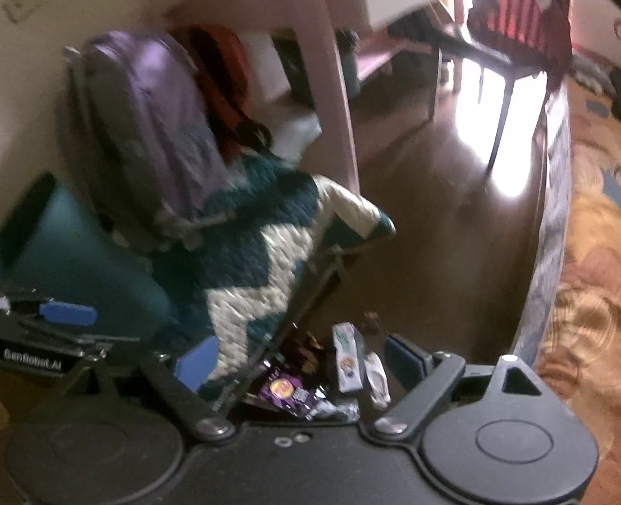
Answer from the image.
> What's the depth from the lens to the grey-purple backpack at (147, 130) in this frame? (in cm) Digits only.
40.6
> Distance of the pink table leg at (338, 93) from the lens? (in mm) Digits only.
478
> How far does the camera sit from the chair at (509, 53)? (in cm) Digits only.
73.5
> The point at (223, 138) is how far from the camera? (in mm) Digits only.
586
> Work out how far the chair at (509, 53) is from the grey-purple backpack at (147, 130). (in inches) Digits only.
45.2
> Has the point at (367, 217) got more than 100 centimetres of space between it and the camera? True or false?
false
